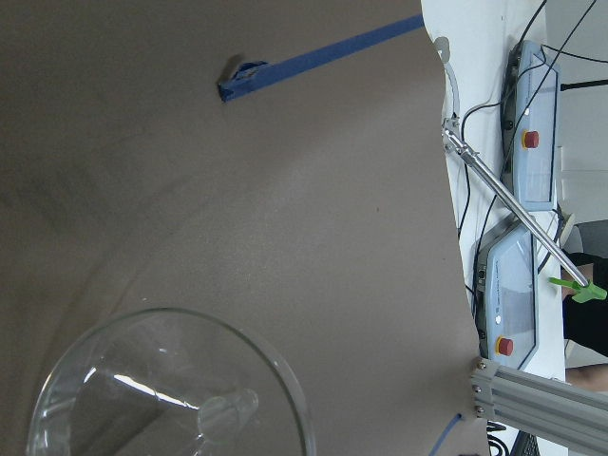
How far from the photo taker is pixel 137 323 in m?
0.206

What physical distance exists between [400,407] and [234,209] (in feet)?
0.831

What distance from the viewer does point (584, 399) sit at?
416mm

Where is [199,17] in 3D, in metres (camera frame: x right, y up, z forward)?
(-0.052, 0.105, 0.218)

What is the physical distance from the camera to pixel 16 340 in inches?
6.79

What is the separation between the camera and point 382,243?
1.136 feet

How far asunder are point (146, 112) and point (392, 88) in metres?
0.201

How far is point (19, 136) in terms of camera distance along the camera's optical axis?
0.168 metres

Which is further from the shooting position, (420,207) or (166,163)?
(420,207)

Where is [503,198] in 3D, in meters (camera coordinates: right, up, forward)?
(0.322, 0.051, 0.709)

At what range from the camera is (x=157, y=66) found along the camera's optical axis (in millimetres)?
205

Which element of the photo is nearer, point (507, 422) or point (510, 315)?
point (507, 422)

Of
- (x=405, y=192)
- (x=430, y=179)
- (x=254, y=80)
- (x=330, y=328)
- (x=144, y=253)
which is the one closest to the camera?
(x=144, y=253)

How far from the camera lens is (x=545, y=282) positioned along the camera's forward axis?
99.3 centimetres

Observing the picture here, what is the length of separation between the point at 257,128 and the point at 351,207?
0.321 ft

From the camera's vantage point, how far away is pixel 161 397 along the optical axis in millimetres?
217

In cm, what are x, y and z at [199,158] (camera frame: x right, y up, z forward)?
(-5.3, 3.6, 22.4)

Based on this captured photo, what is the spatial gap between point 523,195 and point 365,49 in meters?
0.591

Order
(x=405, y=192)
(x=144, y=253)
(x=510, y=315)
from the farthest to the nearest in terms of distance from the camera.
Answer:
1. (x=510, y=315)
2. (x=405, y=192)
3. (x=144, y=253)

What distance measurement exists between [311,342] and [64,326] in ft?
0.517

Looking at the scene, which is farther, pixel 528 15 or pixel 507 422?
pixel 528 15

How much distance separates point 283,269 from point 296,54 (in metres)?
0.131

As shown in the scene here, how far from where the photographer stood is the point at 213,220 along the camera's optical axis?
233mm
